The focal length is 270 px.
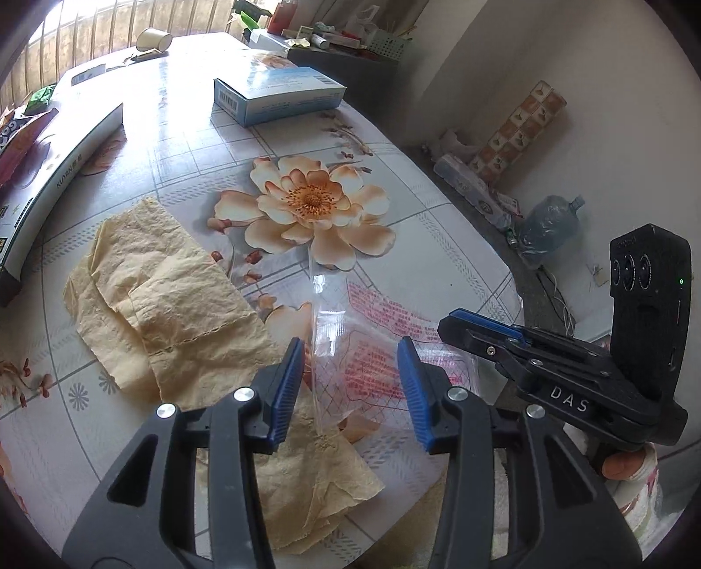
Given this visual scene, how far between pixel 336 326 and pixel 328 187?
0.377 feet

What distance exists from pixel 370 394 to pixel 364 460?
0.04m

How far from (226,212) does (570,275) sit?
177.6 cm

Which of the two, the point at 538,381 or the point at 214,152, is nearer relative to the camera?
the point at 538,381

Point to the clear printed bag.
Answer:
(377, 350)

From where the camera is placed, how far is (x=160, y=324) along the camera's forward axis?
0.09 metres

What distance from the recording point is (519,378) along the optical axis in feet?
0.35

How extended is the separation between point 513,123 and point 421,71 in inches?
21.70

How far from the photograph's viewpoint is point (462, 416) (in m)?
0.07

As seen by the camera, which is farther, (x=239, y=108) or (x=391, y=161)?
(x=391, y=161)

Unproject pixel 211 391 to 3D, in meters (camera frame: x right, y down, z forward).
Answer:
(-0.062, 0.050, 0.099)

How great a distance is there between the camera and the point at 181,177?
0.513 ft

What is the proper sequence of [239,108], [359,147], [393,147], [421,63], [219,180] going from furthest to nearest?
[421,63] > [393,147] > [359,147] > [239,108] > [219,180]

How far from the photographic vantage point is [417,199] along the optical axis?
0.24 m

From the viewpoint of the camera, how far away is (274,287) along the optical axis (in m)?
0.15

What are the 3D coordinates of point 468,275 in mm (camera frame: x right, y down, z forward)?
(98, -2, 214)

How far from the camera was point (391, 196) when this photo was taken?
22.6 cm

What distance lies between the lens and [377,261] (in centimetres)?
18.5
